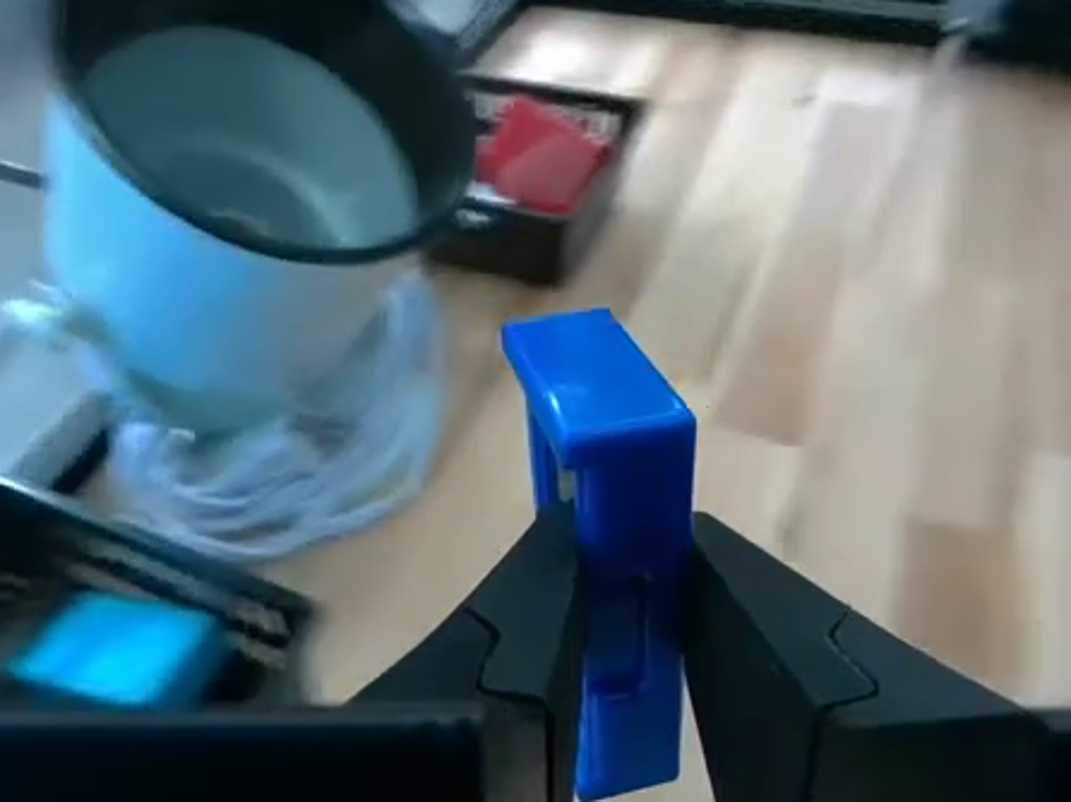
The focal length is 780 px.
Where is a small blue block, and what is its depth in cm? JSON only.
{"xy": [601, 443], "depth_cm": 8.5}
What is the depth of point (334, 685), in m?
0.27
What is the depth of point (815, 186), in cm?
43.6
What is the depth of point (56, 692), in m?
0.24
